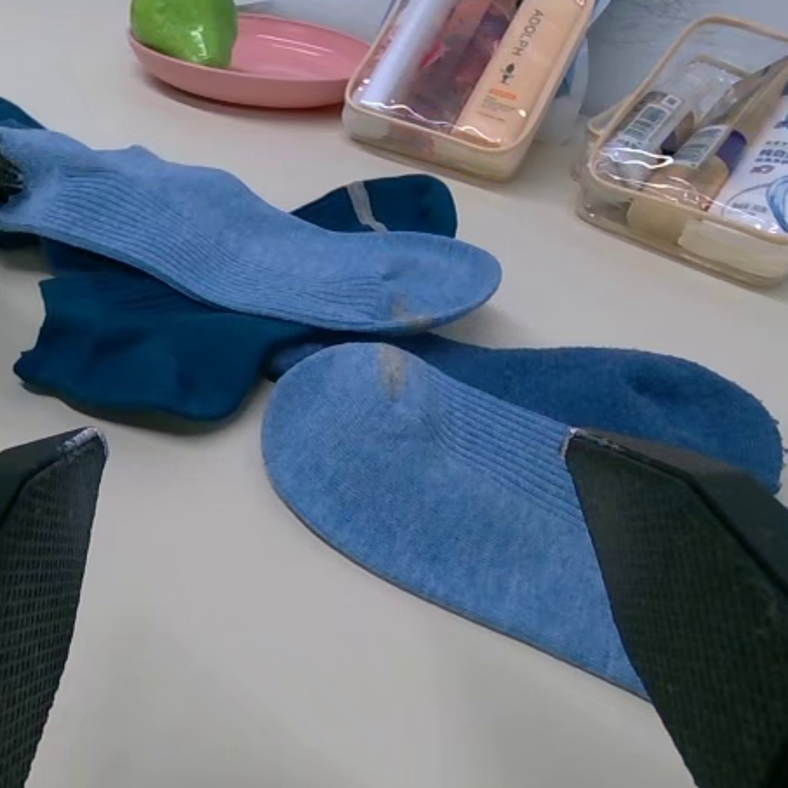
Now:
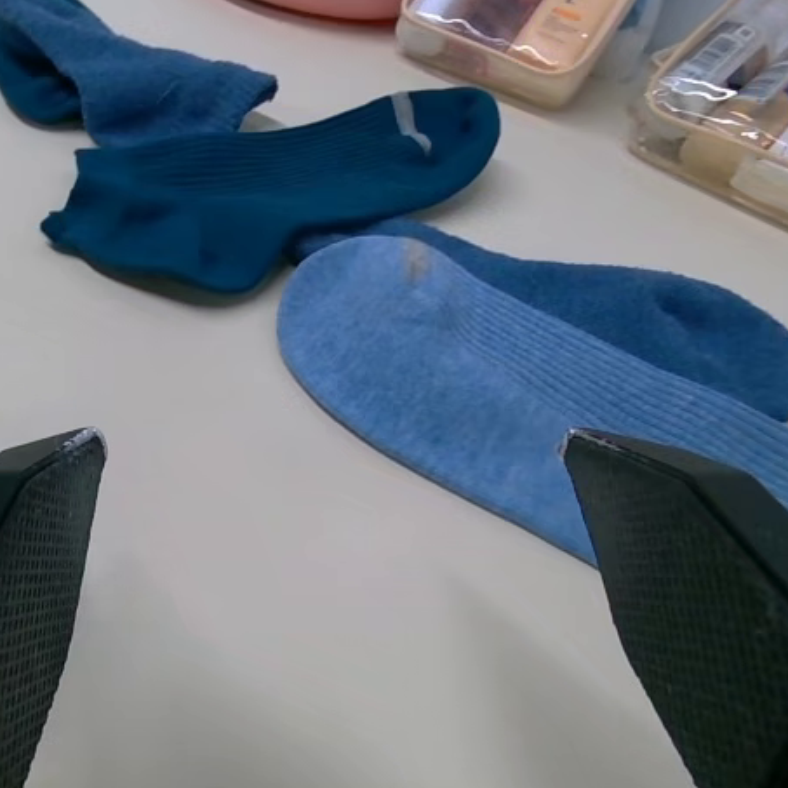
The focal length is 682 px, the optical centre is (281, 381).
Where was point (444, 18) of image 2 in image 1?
[387, 104]
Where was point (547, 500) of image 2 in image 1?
[551, 612]
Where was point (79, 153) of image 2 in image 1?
[43, 285]
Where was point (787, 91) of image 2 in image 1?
[717, 154]
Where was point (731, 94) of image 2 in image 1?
[667, 161]
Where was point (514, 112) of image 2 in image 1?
[462, 187]
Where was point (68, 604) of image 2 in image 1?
on the gripper
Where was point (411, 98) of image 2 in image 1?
[366, 187]
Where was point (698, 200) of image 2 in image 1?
[650, 262]
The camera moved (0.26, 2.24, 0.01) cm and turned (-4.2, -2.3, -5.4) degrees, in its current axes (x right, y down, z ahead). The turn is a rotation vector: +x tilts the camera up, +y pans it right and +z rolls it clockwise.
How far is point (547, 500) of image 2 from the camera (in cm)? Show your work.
In image 1: (551, 612)
Lens distortion: small
Corrected for the turn = (551, 612) rotated by (4.2, 2.3, 5.4) degrees = (556, 586)
Shift in y = 586 − 500 = 86 px
Pixels from centre = 586 − 381 = 205 px
Depth = (focal length × move down − pixels from centre × move ahead) / shift = (682 × 2.24 − 205 × 0.01) / 86 = (1527.68 − 2.05) / 86 = 1525.63 / 86 = 17.7 cm
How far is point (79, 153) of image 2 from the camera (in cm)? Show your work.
In image 1: (43, 285)
Lens distortion: small
Corrected for the turn = (43, 285) rotated by (4.2, 2.3, 5.4) degrees = (83, 214)
Shift in y = 214 − 153 = 61 px
Pixels from centre = 214 − 381 = -167 px
Depth = (focal length × move down − pixels from centre × move ahead) / shift = (682 × 2.24 − (-167) × 0.01) / 61 = (1527.68 − (-1.67)) / 61 = 1529.35 / 61 = 25.1 cm
